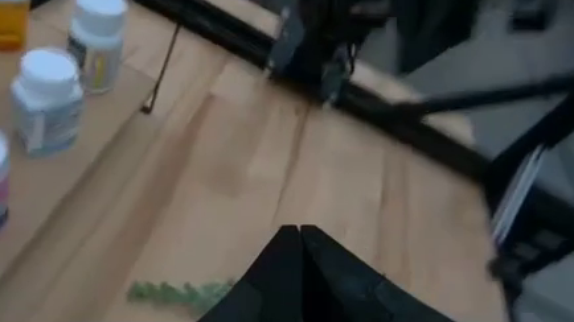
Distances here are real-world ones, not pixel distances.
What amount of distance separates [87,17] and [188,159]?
18.5 centimetres

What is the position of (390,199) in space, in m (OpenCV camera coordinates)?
(0.146, 0.056, 0.616)

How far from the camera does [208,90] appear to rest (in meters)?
0.59

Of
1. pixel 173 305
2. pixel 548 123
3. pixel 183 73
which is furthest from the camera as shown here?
pixel 548 123

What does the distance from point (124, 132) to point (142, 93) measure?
0.164 ft

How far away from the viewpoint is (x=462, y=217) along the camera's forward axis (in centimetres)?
66.7

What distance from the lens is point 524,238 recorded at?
796mm

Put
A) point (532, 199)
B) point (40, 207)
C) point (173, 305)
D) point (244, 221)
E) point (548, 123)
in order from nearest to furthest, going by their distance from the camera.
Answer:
point (40, 207) → point (173, 305) → point (244, 221) → point (548, 123) → point (532, 199)

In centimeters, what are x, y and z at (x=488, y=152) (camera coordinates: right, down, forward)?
(36.3, -1.5, 79.6)

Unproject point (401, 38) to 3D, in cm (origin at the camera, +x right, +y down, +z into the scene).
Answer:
(10.1, -10.9, 39.2)

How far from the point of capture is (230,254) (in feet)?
1.43

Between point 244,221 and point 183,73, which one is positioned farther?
point 183,73

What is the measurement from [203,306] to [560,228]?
68.1cm

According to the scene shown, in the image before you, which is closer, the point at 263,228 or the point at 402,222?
the point at 263,228

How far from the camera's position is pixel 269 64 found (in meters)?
0.68

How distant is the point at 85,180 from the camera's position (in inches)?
16.26

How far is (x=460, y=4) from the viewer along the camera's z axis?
0.37 meters

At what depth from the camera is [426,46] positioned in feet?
1.22

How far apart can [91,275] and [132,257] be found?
3.9cm

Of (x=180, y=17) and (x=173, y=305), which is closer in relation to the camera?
(x=173, y=305)

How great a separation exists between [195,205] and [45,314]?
0.583ft

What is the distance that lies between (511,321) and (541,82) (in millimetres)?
334

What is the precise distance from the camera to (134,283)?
1.208ft
